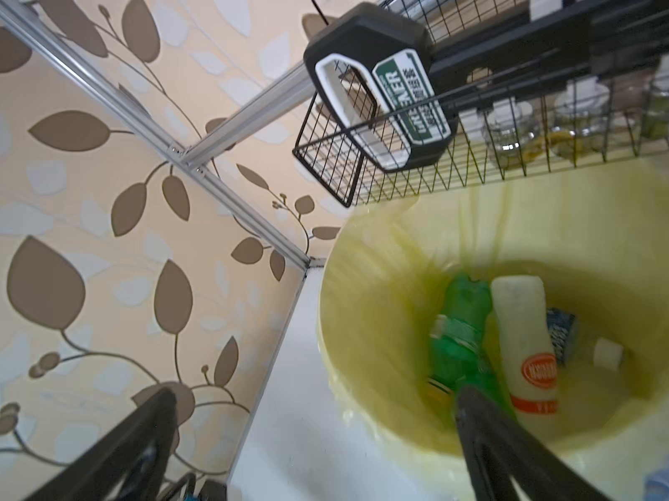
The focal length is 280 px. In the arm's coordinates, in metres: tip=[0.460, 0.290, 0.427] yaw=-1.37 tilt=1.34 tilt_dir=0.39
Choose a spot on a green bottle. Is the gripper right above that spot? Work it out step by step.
Green bottle: at (459, 330)
Spot straight below the gripper: (445, 467)
Offset right in the image ≈ 0.008 m
Offset up in the image ≈ 0.151 m
Image right, in the arm's axes = (cos(yaw), sin(yaw)) = (cos(-1.37), sin(-1.37)) = (0.199, -0.980)
Image up, in the arm's axes = (-sin(yaw), cos(yaw)) = (0.980, 0.199)
Move = offset right × image right + offset up × image up = 0.008 × (0.199, -0.980) + 0.151 × (0.980, 0.199) = (0.150, 0.022) m
Target = tip + move = (0.460, 0.290) + (0.150, 0.022) = (0.610, 0.312) m
Distance to move = √(0.150² + 0.022²) = 0.152 m
Lined up (within 0.02 m)? 0.152 ≥ 0.02, so no
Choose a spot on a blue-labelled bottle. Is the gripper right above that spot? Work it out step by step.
Blue-labelled bottle: at (559, 330)
Spot straight below the gripper: (445, 467)
Offset right in the image ≈ 0.102 m
Offset up in the image ≈ 0.144 m
Image right, in the arm's axes = (cos(yaw), sin(yaw)) = (cos(-1.37), sin(-1.37)) = (0.199, -0.980)
Image up, in the arm's axes = (-sin(yaw), cos(yaw)) = (0.980, 0.199)
Move = offset right × image right + offset up × image up = 0.102 × (0.199, -0.980) + 0.144 × (0.980, 0.199) = (0.161, -0.071) m
Target = tip + move = (0.460, 0.290) + (0.161, -0.071) = (0.621, 0.219) m
Distance to move = √(0.161² + (-0.071)²) = 0.176 m
Lined up (within 0.02 m)? 0.176 ≥ 0.02, so no
